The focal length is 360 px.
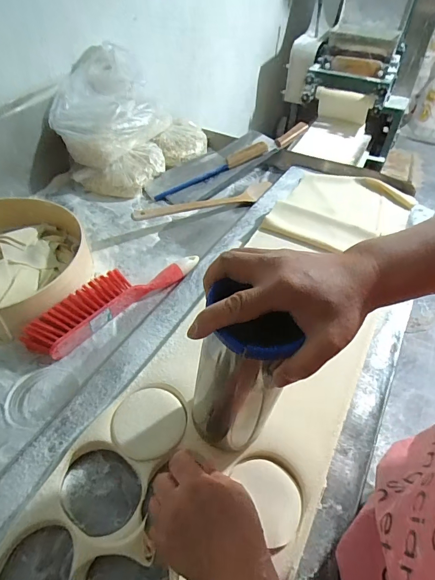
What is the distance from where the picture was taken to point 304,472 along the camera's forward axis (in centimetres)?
41.1

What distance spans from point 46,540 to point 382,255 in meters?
0.426

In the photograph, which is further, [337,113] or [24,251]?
[337,113]

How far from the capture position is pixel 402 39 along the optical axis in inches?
64.94

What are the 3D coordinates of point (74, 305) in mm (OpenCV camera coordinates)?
(-224, 24, 571)

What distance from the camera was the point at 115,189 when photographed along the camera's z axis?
832mm

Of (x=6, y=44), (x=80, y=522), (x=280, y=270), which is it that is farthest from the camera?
(x=6, y=44)

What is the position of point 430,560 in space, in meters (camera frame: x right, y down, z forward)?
(0.111, 0.142, 0.191)

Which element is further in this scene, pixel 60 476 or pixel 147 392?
pixel 147 392

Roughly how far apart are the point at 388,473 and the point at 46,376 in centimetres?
44.6

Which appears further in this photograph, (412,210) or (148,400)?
(412,210)

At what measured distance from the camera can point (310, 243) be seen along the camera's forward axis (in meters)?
0.669

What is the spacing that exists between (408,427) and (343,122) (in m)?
1.361

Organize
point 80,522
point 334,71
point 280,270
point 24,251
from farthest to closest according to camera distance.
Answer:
point 334,71 > point 24,251 > point 80,522 > point 280,270

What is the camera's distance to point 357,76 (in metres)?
1.605

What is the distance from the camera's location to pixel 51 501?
37.5 cm

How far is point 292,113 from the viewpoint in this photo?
2398mm

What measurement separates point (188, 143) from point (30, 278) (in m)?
0.540

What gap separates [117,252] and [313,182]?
481 mm

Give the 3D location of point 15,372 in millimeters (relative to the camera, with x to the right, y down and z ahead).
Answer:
(-291, 119, 525)

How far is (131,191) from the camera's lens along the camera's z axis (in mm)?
838

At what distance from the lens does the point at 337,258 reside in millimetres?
293

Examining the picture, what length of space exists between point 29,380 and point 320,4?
2.027m
